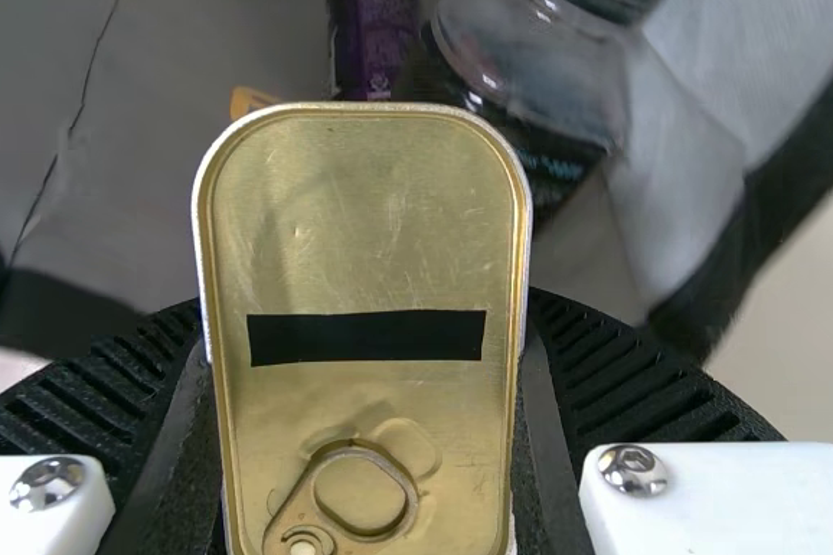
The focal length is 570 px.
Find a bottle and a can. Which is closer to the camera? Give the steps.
Bottle: at (520, 49), depth ≈ 17.0 cm
Can: at (361, 228), depth ≈ 9.2 cm
Compare the depths: 9.2 < 17.0
Answer: can
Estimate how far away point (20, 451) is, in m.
0.07
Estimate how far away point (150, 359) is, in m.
0.09
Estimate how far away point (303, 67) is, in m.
0.35
